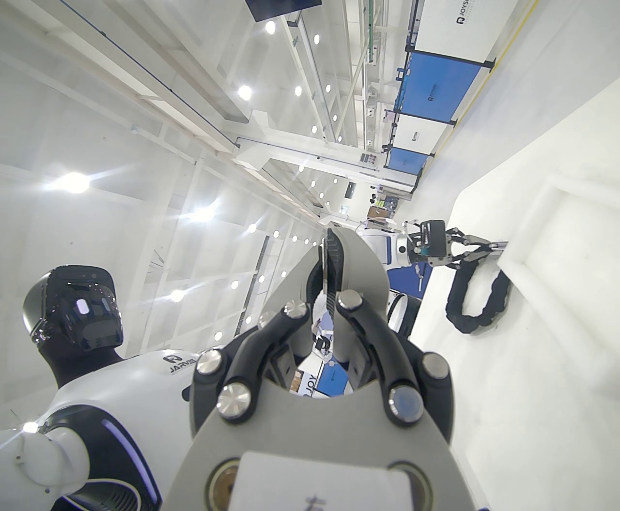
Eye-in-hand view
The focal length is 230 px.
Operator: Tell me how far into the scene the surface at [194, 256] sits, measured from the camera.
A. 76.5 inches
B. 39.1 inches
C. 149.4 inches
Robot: C. 149.4 inches
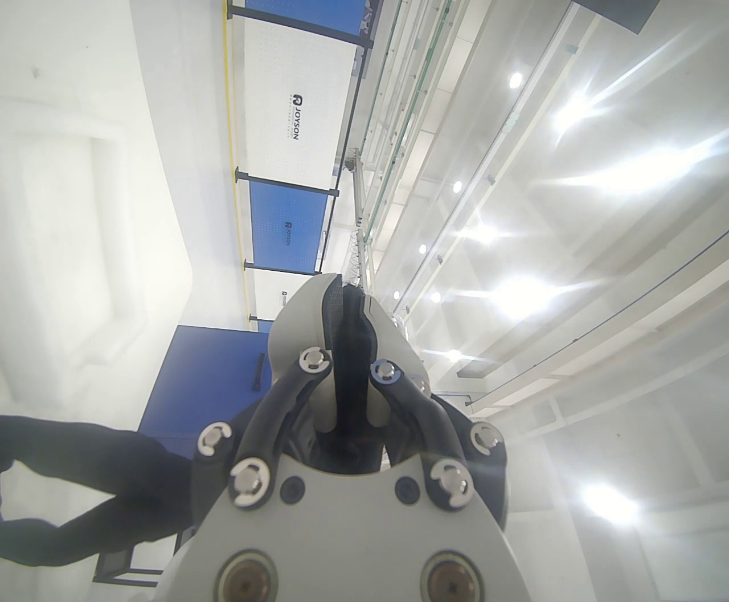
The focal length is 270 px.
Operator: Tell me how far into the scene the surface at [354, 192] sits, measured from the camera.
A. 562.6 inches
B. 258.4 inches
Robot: B. 258.4 inches
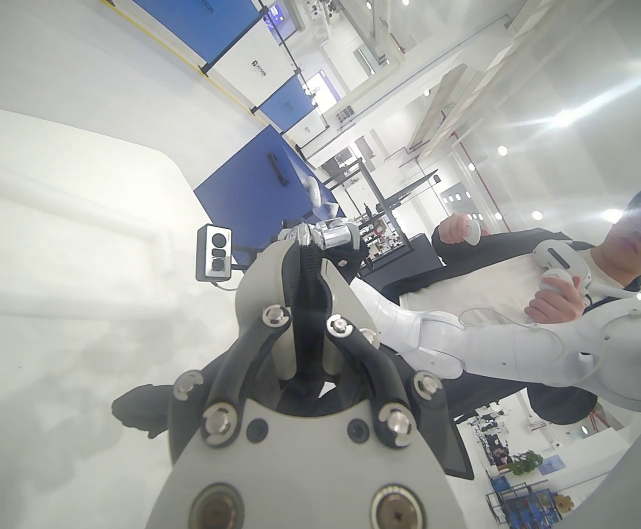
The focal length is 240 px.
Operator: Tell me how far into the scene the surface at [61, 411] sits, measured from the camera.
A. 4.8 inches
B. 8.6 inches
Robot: B. 8.6 inches
